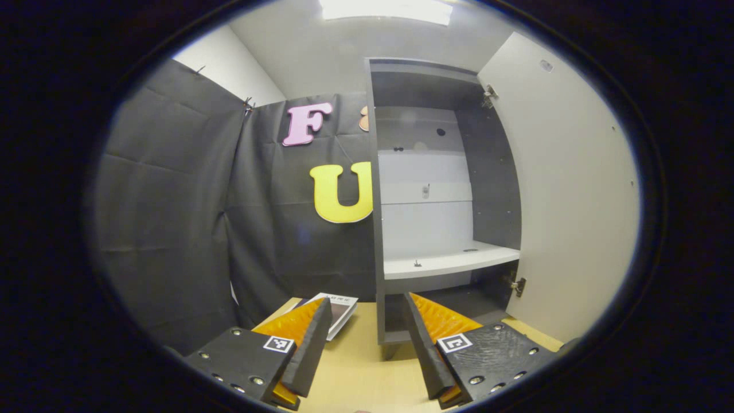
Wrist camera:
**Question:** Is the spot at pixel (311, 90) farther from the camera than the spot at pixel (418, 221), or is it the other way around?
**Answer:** The spot at pixel (311, 90).

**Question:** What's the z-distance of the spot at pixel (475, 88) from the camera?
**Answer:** About 42.8 centimetres.

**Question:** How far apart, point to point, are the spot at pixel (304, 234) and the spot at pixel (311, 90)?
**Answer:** About 267.7 centimetres.

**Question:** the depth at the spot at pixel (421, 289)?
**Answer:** About 60.2 centimetres.

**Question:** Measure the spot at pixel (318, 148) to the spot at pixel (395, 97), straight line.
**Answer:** About 54.6 centimetres.

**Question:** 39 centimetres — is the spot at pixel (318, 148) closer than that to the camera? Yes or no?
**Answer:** No.

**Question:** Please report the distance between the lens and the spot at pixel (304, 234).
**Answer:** About 89.0 centimetres.

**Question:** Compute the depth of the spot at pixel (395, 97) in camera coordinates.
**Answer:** About 59.8 centimetres.

